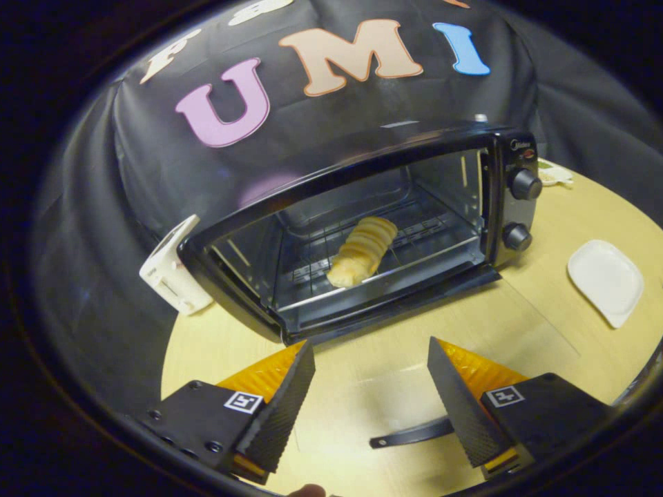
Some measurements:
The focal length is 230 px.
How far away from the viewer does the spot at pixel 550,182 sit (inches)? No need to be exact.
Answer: 12 in
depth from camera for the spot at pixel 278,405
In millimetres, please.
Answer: 70 mm
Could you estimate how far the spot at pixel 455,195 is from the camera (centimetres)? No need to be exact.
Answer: 24 cm
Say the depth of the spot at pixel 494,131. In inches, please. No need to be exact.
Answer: 5 in
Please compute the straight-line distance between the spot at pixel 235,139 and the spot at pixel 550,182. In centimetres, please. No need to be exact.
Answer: 83 cm
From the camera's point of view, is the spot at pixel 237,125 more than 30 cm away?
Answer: yes
